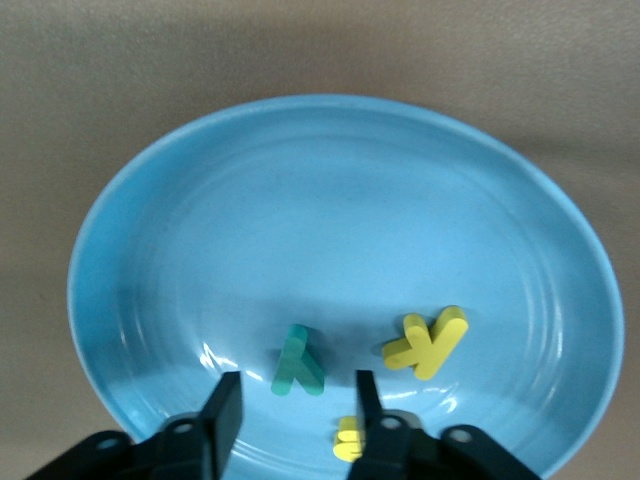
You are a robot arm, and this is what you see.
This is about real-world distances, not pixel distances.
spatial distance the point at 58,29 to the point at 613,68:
6.7 inches
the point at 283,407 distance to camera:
7.2 inches
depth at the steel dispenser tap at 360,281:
No steel dispenser tap in view
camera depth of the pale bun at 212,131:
Not in the image
